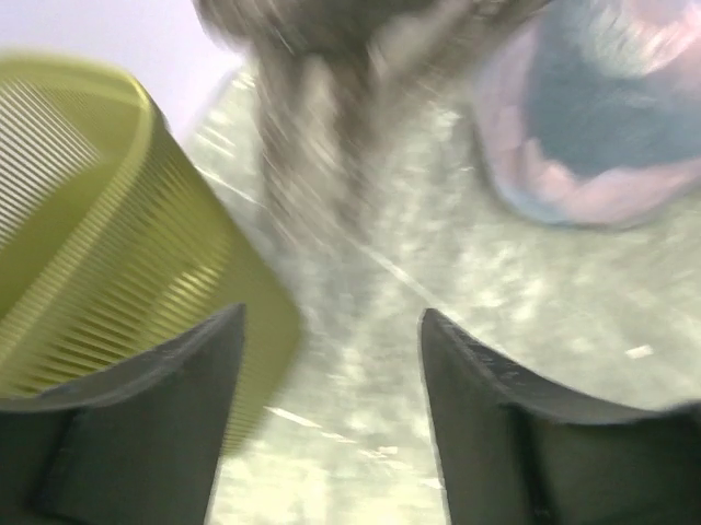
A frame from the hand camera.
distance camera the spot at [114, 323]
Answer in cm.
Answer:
22
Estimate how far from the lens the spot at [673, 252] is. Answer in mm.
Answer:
412
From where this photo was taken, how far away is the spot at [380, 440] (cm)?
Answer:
41
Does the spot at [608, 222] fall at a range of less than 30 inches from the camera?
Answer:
yes
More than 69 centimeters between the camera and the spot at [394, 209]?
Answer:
no
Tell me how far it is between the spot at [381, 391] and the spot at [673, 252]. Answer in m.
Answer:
0.31
